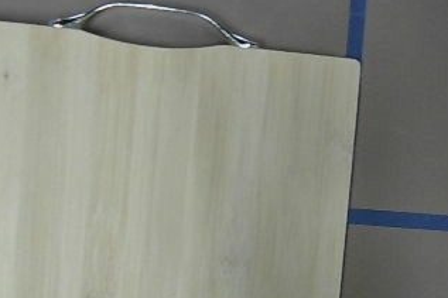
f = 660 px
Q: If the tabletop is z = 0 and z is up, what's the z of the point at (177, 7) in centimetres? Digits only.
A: 0.0
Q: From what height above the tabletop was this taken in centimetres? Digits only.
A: 39.1
